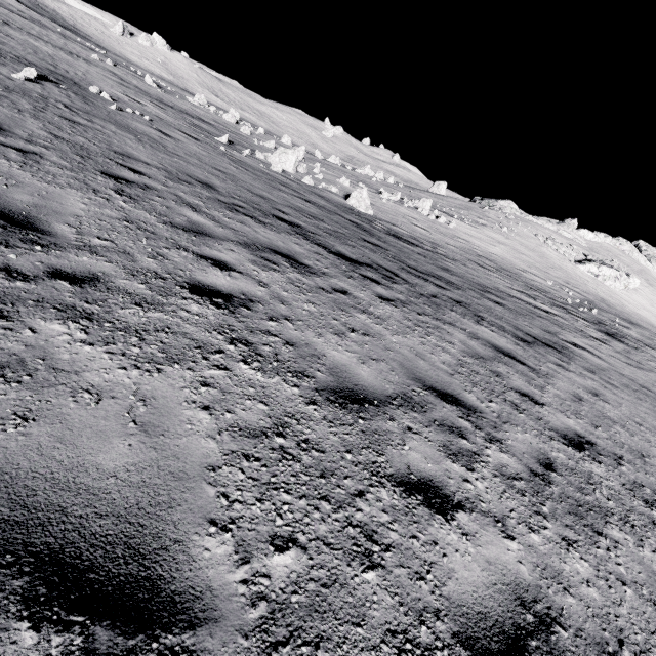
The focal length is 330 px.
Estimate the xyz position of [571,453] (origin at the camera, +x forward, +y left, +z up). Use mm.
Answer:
(4723, -3505, -1808)

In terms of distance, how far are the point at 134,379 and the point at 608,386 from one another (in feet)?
38.9

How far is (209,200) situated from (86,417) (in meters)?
6.75

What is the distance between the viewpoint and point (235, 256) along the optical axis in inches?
216

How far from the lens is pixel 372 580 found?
6.68ft

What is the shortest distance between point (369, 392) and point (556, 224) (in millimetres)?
76573

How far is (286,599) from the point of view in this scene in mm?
1763

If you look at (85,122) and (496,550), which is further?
(85,122)

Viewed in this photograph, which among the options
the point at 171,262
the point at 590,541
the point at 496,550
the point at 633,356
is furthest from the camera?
the point at 633,356

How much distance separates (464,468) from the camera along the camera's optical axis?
11.0ft

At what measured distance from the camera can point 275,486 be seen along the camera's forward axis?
2.29 m

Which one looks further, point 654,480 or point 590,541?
point 654,480

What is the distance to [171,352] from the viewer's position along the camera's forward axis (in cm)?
296

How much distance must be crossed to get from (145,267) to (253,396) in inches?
91.6

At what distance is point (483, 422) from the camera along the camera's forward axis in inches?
171

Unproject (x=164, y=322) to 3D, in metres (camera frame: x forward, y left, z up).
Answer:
(3.27, 1.63, 0.06)

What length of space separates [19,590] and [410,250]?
1542 cm

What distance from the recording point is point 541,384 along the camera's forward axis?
6.85 m

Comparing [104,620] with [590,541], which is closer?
[104,620]

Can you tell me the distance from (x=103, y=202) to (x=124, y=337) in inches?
135

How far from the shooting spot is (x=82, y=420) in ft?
6.88

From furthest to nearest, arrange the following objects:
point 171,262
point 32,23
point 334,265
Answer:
point 32,23
point 334,265
point 171,262

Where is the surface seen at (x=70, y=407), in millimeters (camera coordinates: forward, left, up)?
(2135, 1678, -517)
